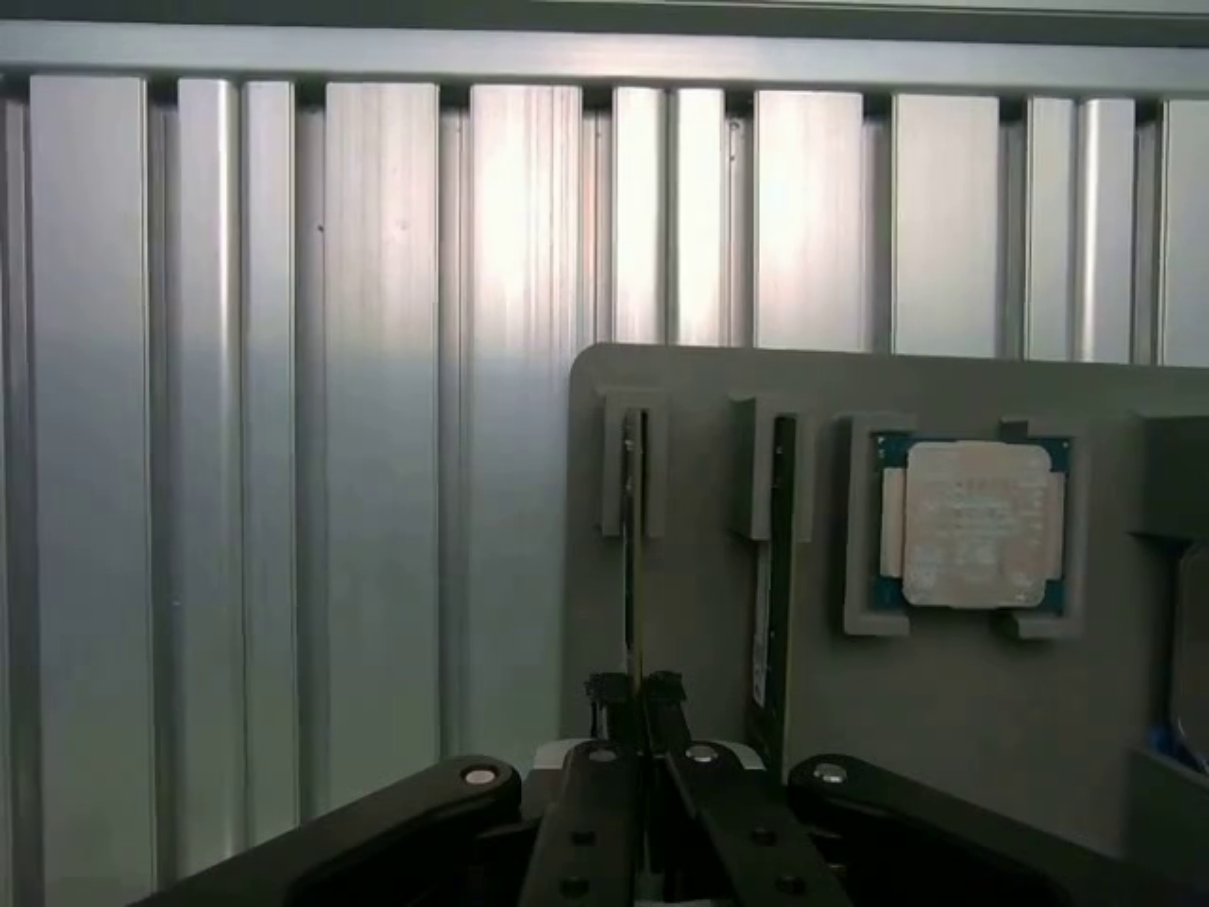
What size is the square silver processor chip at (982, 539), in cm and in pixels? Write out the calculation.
Physical size ~ 4.3 cm
Edge pixels: (982, 443), (982, 607)
Size in the image = 607 - 443 = 164 px
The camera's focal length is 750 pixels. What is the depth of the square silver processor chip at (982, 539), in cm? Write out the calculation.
Depth = focal length * physical size / size in the image = 750 * 4.3 / 164 = 19.7 cm
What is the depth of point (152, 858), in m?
0.206
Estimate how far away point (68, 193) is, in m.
0.203
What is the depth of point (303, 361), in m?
0.208
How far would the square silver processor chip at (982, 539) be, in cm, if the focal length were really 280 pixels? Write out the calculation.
Depth = focal length * physical size / size in the image = 280 * 4.3 / 164 = 7.3 cm
